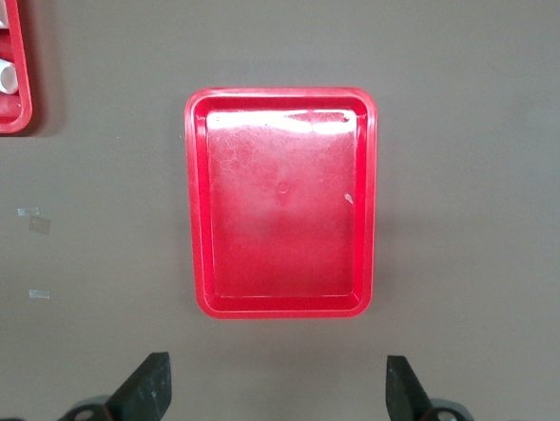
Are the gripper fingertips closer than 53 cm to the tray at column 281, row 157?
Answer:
yes
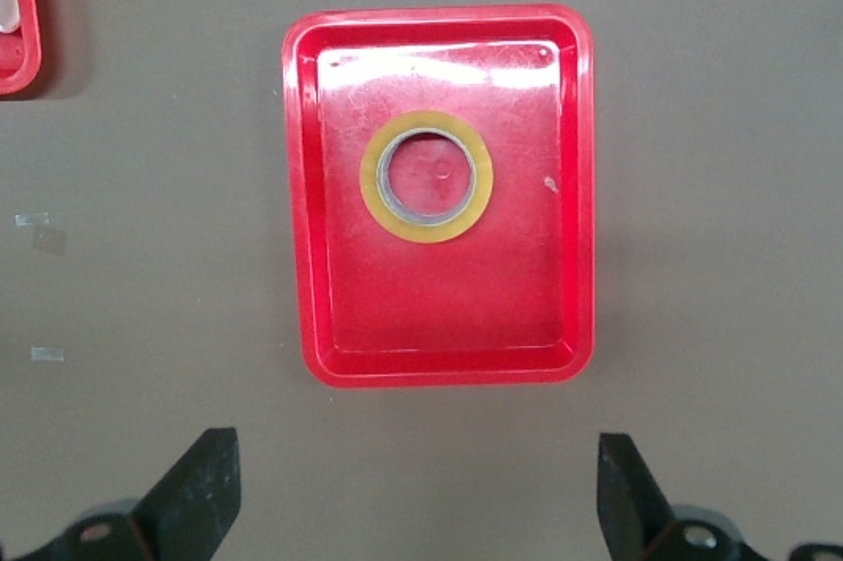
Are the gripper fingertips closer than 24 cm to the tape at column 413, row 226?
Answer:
no
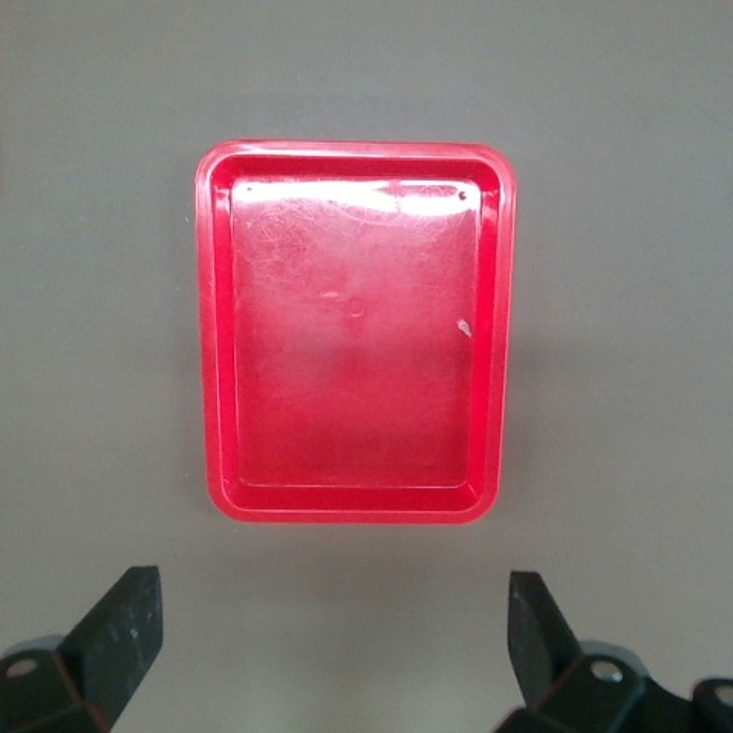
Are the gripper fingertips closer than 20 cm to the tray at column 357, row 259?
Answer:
no
